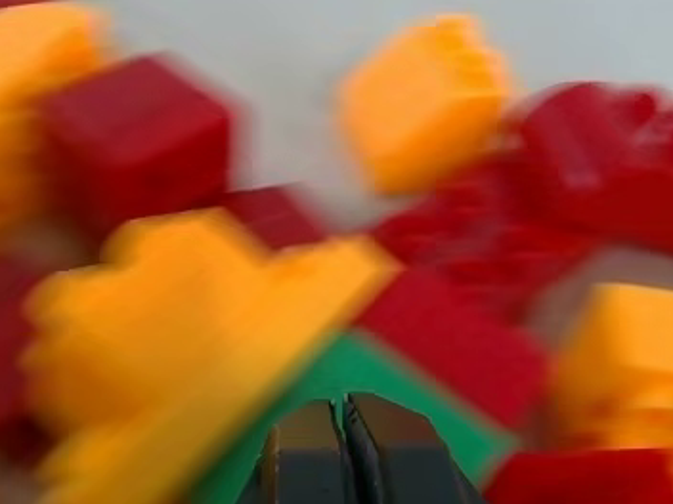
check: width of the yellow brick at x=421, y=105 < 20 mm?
no
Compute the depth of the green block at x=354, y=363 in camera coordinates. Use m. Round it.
Roughly 0.12 m from the viewpoint.
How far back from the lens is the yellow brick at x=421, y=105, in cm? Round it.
About 16 cm from the camera.
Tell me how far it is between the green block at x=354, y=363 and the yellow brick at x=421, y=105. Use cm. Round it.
Approximately 8 cm.
